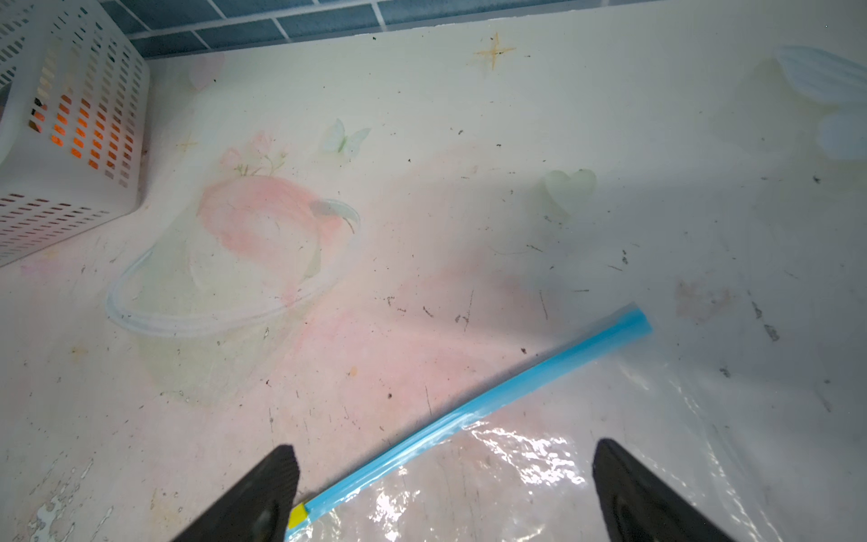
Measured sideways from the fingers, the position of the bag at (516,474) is 46 mm to the right.
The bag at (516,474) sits 181 mm from the camera.
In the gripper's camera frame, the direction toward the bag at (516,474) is down.
